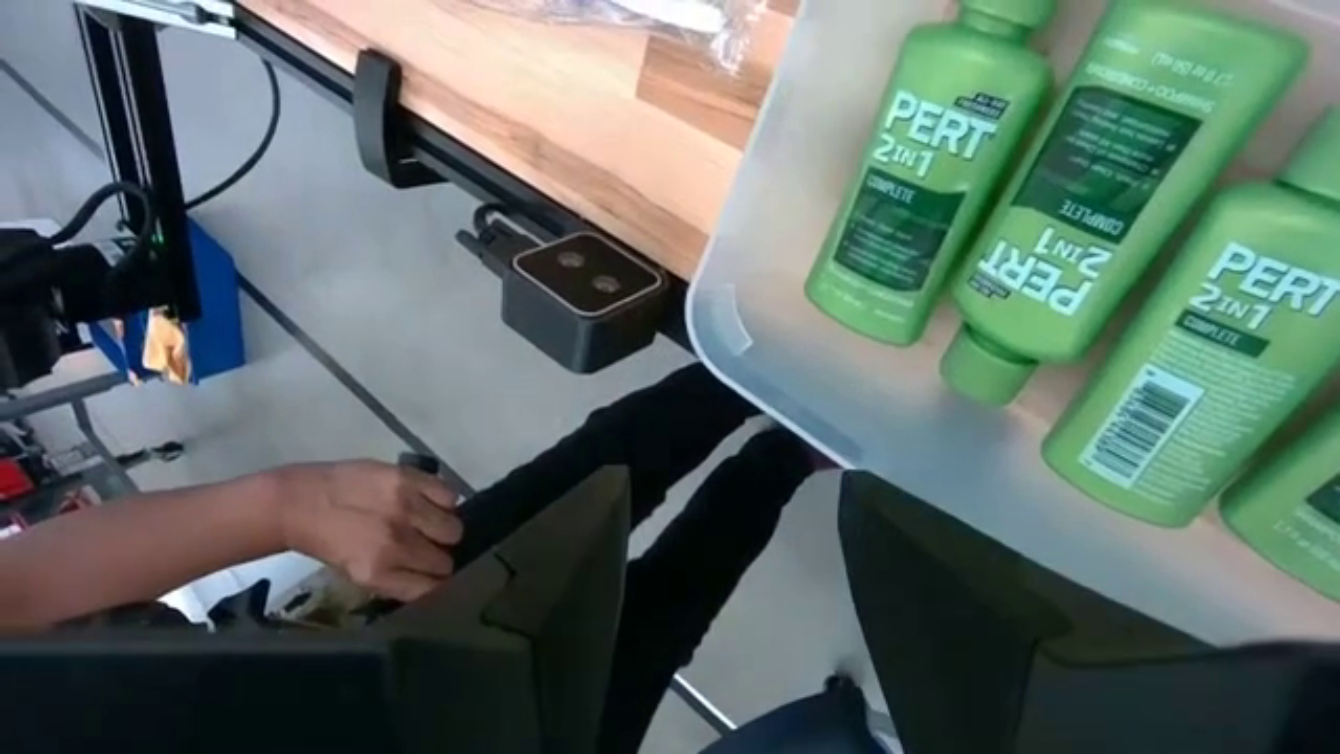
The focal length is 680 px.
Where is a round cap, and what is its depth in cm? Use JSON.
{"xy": [985, 373], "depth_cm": 18.4}
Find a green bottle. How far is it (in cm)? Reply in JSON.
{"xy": [1225, 352], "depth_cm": 14.8}
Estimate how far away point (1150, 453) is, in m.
0.163
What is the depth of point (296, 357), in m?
2.332
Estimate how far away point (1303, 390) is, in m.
0.146
